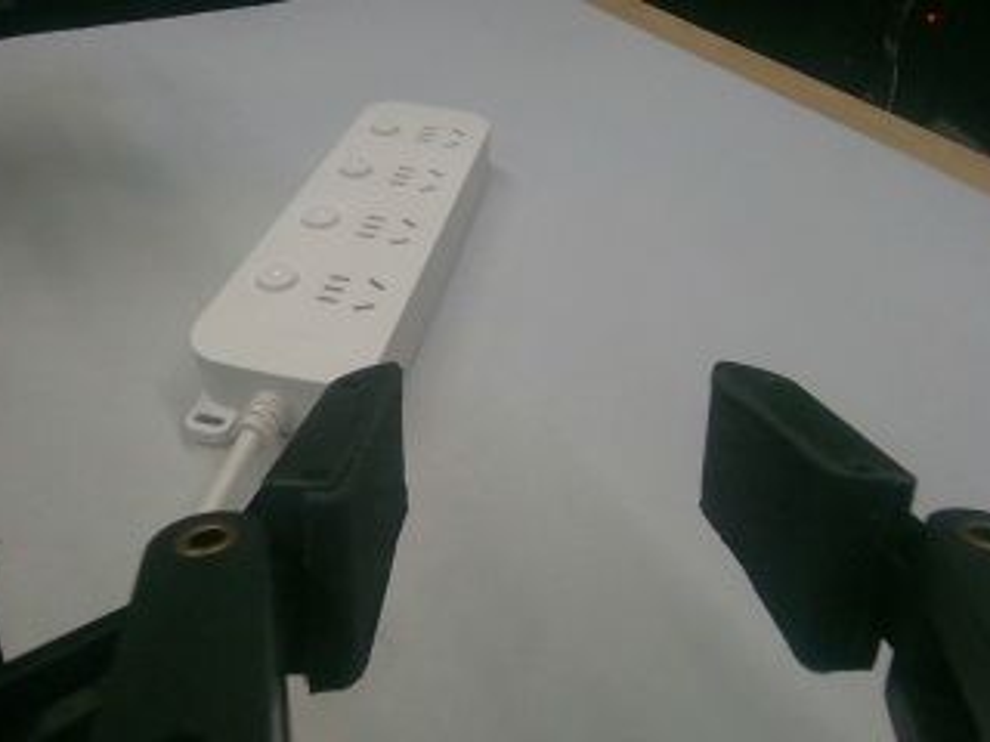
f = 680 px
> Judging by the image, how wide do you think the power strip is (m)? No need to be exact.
About 0.08 m
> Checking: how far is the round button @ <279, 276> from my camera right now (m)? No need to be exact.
About 0.25 m
